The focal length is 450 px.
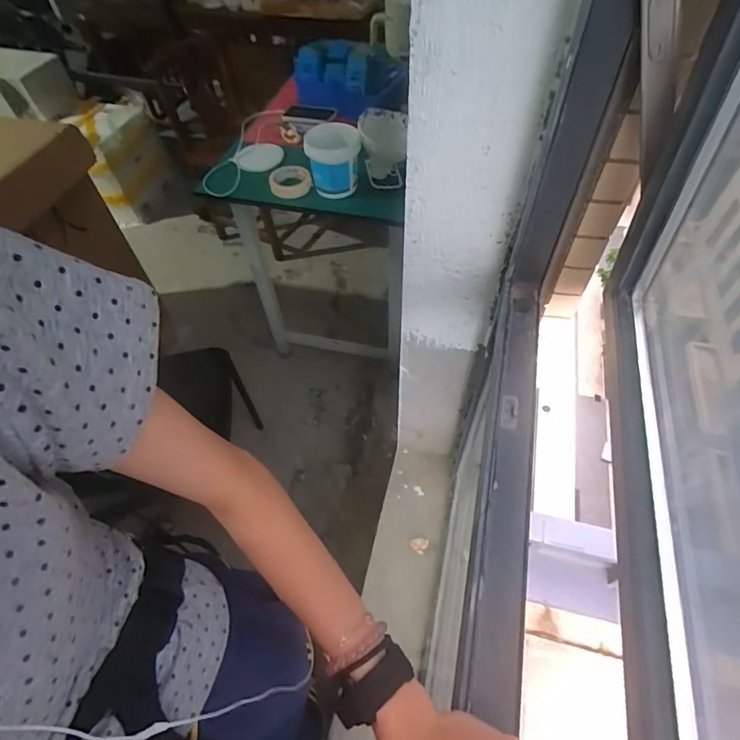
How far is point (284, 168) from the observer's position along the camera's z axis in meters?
1.19

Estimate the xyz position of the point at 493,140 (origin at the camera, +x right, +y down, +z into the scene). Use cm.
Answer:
(13.8, -25.7, 50.7)

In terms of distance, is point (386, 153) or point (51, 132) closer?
point (386, 153)

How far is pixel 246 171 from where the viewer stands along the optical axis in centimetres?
125.5

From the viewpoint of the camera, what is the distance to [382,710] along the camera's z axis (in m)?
0.32

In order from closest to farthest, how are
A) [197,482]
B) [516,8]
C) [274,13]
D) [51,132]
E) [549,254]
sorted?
[197,482], [516,8], [549,254], [51,132], [274,13]

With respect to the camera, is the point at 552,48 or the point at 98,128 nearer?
the point at 552,48

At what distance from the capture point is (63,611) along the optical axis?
0.23 meters

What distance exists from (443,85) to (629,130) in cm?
19.5

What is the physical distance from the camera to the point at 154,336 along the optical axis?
25.6cm

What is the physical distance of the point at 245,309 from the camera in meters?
1.90

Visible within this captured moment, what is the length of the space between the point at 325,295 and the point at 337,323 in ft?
0.46

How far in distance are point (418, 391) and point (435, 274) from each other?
331 mm

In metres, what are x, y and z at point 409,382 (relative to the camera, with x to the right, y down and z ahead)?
(0.081, 0.027, 0.939)

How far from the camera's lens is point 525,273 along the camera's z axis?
0.62m

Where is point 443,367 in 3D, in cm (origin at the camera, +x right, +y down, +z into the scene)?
(14.1, -0.5, 86.7)

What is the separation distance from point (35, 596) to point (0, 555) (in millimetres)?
30

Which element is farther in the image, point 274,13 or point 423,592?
point 274,13

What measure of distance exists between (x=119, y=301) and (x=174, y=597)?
27.1 cm

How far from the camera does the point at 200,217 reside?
7.684ft

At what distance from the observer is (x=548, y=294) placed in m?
0.65

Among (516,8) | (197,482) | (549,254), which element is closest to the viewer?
(197,482)

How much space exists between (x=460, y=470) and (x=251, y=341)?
3.627ft
